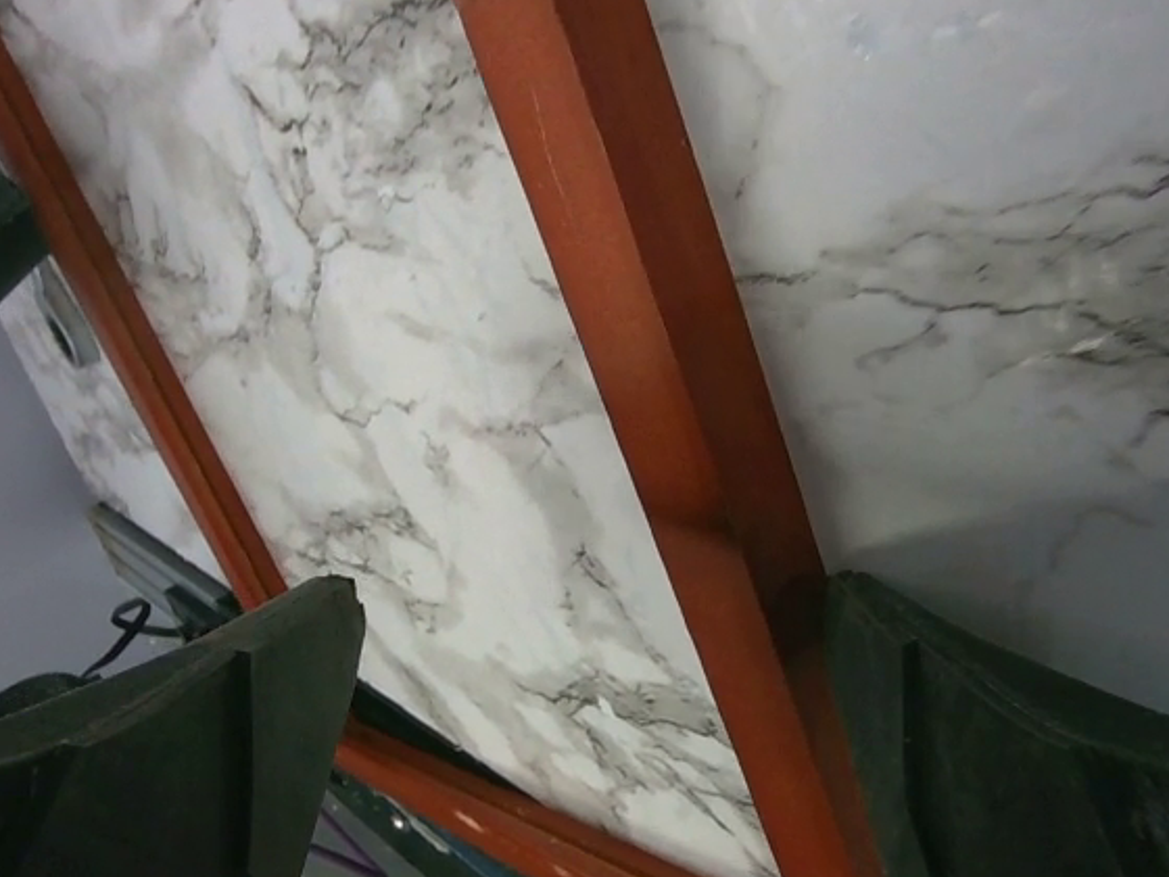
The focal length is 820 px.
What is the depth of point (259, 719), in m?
0.106
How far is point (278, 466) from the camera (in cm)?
33.2
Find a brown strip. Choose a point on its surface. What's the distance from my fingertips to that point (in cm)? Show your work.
Where the fingertips would meet: at (589, 591), depth ~ 14.9 cm
Brown strip: at (573, 72), depth ~ 12.3 cm
Ahead = object depth - fingertip depth = 12.3 - 14.9 = -2.6 cm
Right of the fingertips ~ -0.2 cm
Down from the fingertips ~ -8.2 cm
Straight-line distance = sqrt(ahead**2 + right**2 + down**2) = sqrt((-2.6)**2 + (-0.2)**2 + (-8.2)**2) = 8.6 cm
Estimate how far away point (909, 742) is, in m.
0.107
